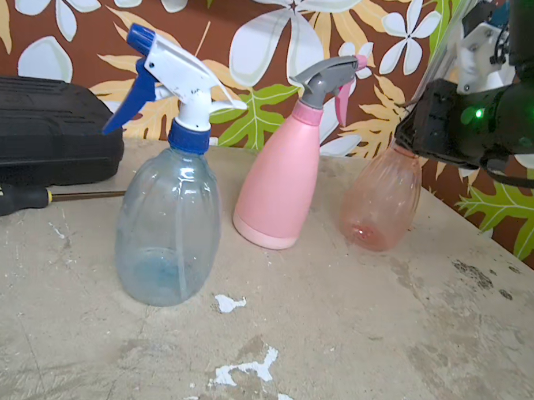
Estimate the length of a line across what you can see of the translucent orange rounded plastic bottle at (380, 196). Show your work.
Real size ≈ 8.4 cm
Edges: (356, 180), (413, 218)
Size in the image = √((413 - 356)² + (218 - 180)²) = 69 px
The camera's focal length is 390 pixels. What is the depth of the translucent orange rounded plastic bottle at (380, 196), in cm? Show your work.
Distance from the camera = focal length × real size / size in the image = 390 × 8.4 / 69 = 47.5 cm
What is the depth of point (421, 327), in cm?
41.3
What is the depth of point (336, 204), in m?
0.60
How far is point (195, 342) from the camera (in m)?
0.31
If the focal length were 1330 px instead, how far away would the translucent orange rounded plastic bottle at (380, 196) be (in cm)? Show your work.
Distance from the camera = focal length × real size / size in the image = 1330 × 8.4 / 69 = 161.9 cm
